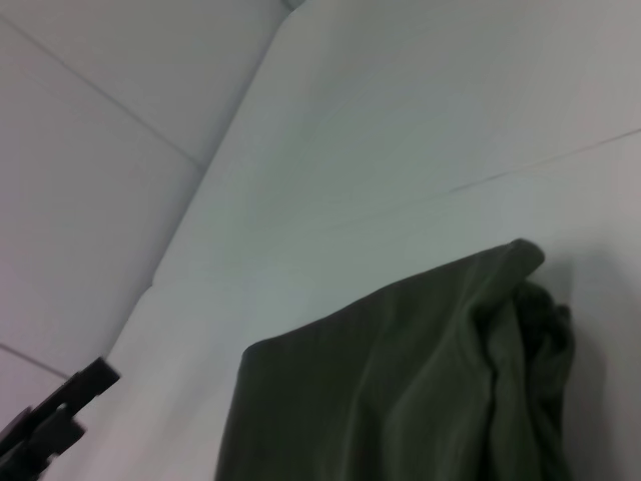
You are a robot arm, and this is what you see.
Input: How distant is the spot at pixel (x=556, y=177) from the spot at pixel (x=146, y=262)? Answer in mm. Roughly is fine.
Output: Approximately 682mm.
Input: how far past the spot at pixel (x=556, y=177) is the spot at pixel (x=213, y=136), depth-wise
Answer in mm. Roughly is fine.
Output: Approximately 643mm.
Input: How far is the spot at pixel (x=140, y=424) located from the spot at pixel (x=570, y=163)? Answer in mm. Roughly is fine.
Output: Approximately 502mm.
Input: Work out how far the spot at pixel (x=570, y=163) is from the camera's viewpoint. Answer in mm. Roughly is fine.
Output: Approximately 381mm.
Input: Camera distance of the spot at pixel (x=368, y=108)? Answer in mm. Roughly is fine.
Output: Approximately 650mm.
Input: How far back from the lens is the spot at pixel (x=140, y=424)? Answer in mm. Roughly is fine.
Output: Approximately 650mm.
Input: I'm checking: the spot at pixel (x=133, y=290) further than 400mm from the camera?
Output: Yes.
